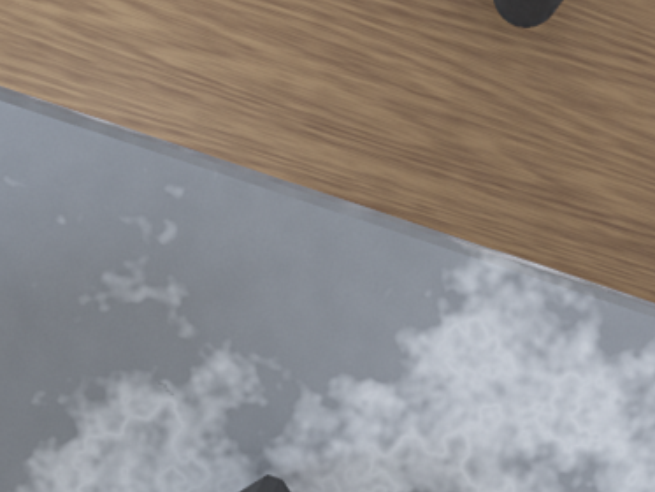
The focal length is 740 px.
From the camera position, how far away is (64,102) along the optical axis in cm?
107.0

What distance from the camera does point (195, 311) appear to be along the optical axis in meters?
0.194

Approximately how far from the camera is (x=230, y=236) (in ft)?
0.628

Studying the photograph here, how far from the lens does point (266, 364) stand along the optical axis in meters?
0.193

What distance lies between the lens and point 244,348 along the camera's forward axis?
0.634ft

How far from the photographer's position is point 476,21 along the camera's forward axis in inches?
38.92
